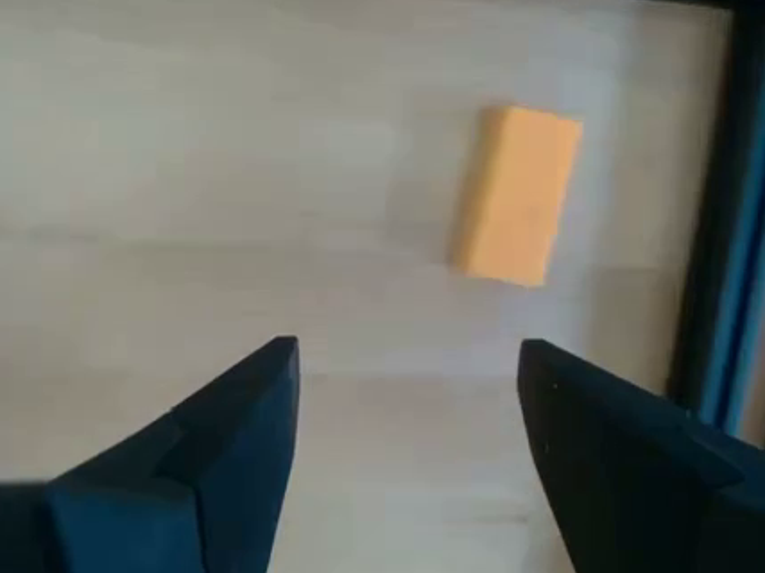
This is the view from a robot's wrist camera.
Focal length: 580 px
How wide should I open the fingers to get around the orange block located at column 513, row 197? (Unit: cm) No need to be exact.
3cm.
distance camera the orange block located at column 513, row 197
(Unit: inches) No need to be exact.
8in.
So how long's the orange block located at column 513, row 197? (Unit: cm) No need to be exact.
6cm.
